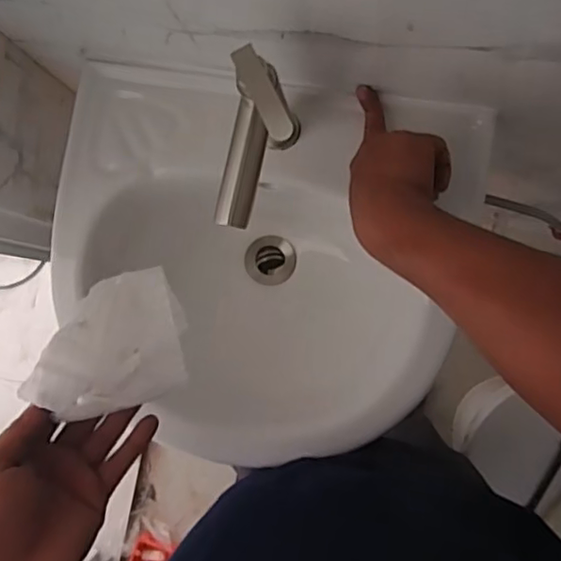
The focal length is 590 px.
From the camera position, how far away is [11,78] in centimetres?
60.5

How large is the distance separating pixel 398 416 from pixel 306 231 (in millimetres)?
262

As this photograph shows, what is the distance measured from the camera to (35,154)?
697 mm

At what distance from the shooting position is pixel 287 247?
2.334ft

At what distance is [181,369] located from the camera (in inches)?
17.34

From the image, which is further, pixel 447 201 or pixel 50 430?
pixel 447 201

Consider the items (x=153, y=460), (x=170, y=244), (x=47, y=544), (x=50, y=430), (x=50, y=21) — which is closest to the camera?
(x=47, y=544)

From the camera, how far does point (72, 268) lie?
23.36 inches

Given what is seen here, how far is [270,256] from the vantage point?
718 mm

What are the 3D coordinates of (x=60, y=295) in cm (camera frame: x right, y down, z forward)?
(-21.8, 1.3, 59.3)

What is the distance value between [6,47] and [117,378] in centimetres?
38.3

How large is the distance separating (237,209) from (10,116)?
332 mm

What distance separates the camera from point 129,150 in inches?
23.26

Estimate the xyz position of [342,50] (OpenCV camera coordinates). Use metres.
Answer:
(0.058, -0.218, 0.544)

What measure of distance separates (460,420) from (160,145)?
105.4 centimetres

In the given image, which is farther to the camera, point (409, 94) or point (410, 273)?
point (409, 94)

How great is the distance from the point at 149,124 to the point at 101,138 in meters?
0.05

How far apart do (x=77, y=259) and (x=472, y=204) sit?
1.281 ft

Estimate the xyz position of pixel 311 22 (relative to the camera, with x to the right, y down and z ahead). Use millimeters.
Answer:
(28, -239, 530)

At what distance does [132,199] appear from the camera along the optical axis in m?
0.60

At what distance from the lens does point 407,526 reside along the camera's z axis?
48.8cm

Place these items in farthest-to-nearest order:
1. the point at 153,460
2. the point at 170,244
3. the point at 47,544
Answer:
the point at 153,460, the point at 170,244, the point at 47,544

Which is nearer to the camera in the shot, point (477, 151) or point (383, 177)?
point (383, 177)
